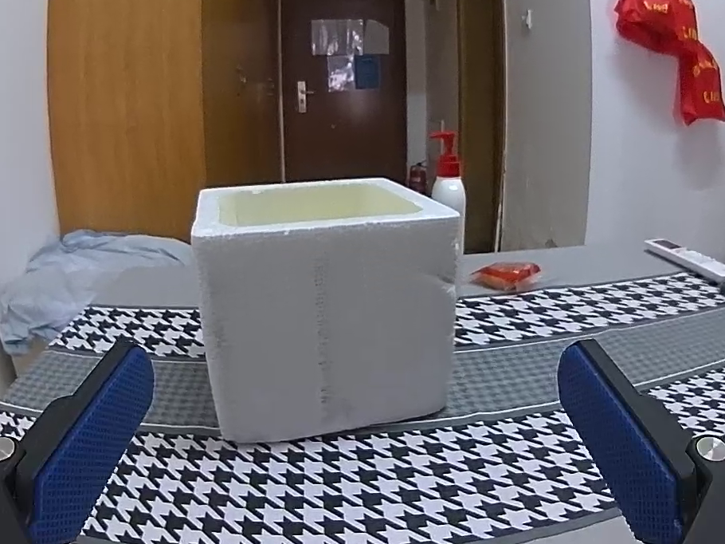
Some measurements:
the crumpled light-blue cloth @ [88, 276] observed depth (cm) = 128.6
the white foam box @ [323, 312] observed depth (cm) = 31.5
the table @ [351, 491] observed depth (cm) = 27.9
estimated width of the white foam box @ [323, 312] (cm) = 17.6
